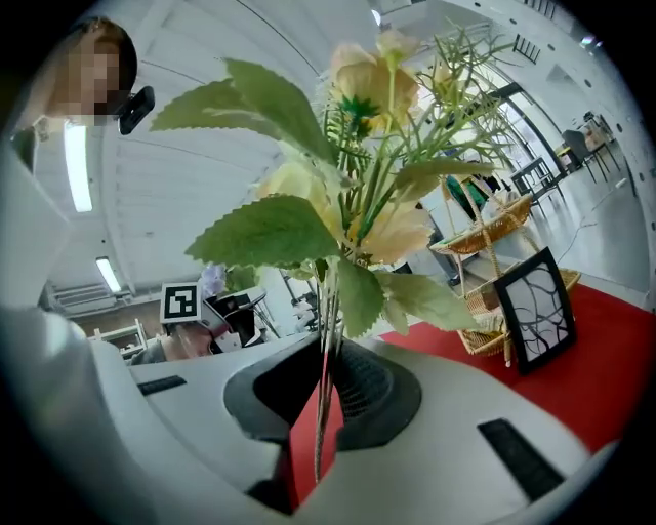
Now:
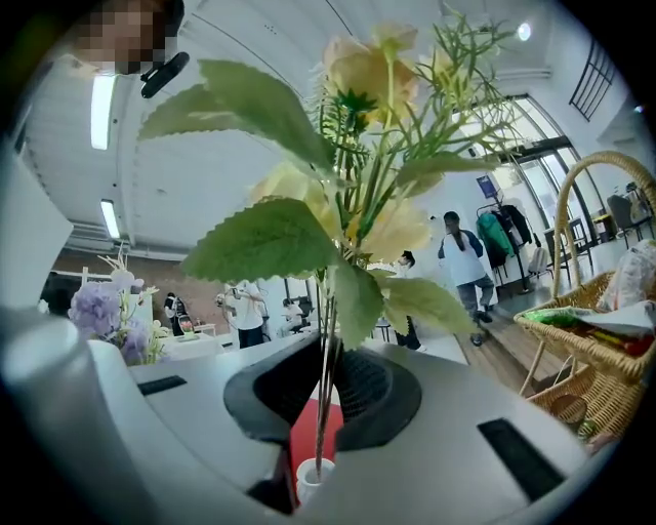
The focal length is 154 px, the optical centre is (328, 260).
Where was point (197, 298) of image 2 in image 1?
hidden
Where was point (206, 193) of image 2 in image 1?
[193, 223]
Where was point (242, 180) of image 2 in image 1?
[224, 202]
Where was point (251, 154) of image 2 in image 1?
[228, 176]
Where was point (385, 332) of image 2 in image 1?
hidden
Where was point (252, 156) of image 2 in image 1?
[229, 178]
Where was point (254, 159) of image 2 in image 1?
[231, 180]
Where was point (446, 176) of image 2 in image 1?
hidden
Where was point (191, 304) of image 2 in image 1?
hidden
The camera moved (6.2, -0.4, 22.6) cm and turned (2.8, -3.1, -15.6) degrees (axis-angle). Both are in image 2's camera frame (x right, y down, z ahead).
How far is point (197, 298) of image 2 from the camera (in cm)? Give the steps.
Same point in image 1: hidden, so can't triangulate
Estimated depth ≈ 308.8 cm
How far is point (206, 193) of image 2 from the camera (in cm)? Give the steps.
Same point in image 1: (193, 223)
Lens distortion: too large to triangulate
Estimated depth ≈ 201.7 cm
